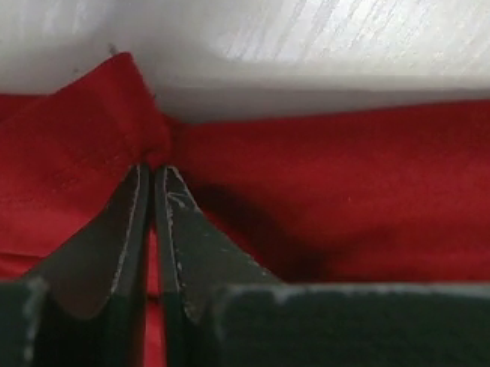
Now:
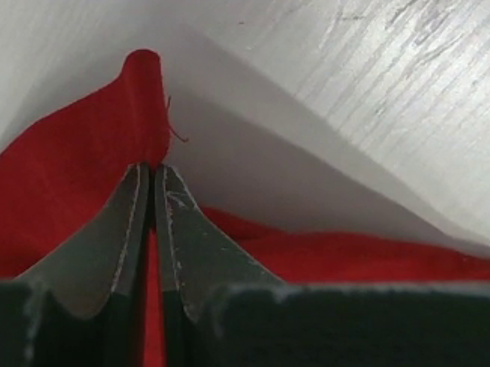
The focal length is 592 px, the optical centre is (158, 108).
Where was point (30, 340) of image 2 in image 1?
on the gripper
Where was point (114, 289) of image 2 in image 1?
on the gripper
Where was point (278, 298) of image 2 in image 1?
on the gripper
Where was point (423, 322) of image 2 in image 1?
on the gripper
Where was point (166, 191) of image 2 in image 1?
on the gripper
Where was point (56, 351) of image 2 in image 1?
on the gripper
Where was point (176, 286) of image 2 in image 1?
on the gripper
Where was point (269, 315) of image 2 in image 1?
on the gripper
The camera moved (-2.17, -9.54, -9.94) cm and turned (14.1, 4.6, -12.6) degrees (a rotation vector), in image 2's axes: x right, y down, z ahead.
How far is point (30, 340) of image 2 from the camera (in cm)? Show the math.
Same point in image 1: it moves with the camera, so can't triangulate
Depth ≈ 3.3 cm
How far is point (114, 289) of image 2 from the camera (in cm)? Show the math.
Same point in image 1: it moves with the camera, so can't triangulate
Depth ≈ 7.3 cm
